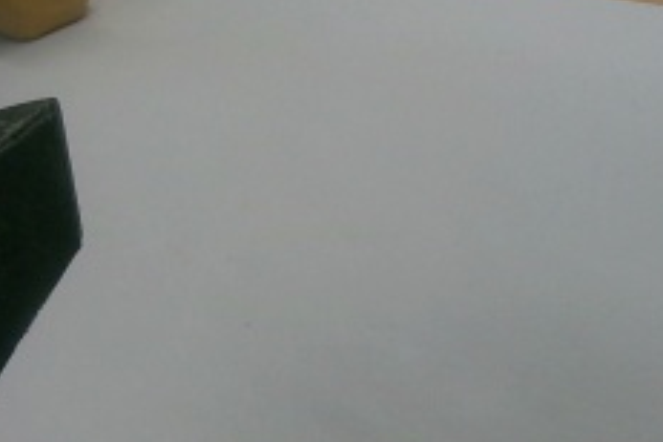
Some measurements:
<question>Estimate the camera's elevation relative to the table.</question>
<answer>The camera is at 6.6 in.</answer>
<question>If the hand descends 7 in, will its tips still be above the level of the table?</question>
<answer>No.</answer>
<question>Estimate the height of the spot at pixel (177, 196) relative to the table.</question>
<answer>It's 0.0 in up.</answer>
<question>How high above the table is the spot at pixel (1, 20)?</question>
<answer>Its height is 0.6 in.</answer>
